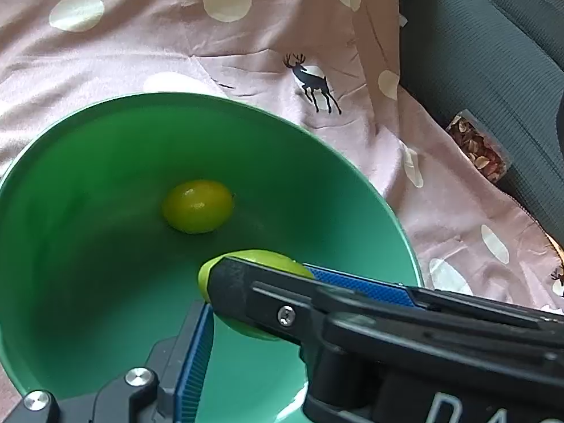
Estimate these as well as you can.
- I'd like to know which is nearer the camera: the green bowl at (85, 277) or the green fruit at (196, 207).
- The green bowl.
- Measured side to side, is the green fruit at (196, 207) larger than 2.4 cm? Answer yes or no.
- Yes.
